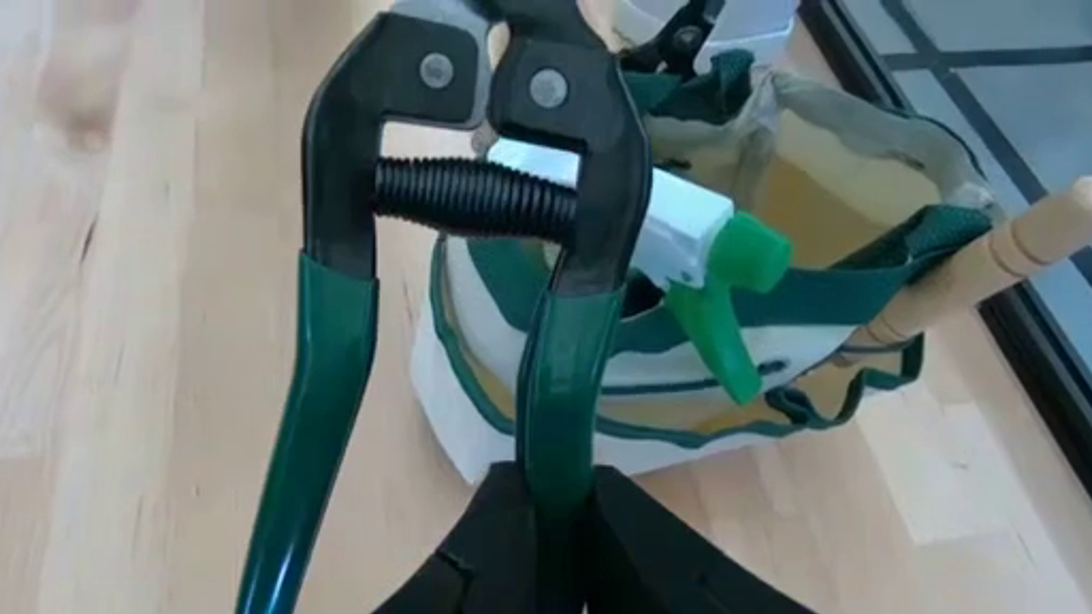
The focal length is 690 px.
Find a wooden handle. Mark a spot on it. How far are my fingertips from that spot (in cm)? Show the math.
Where the fingertips would meet: pixel (563, 497), depth ≈ 10.9 cm
Wooden handle: pixel (1080, 214), depth ≈ 18.1 cm
Forward = object depth - fingertip depth = 18.1 - 10.9 = 7.2 cm
Right of the fingertips ≈ 14.4 cm
Down from the fingertips ≈ -6.2 cm
Total distance = √(forward² + right² + down²) = √(7.2² + 14.4² + (-6.2)²) = 17.3 cm
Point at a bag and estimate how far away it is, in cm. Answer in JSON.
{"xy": [852, 173], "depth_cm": 25.8}
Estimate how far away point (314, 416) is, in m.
0.09
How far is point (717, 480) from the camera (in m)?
0.32
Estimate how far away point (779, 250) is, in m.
0.15
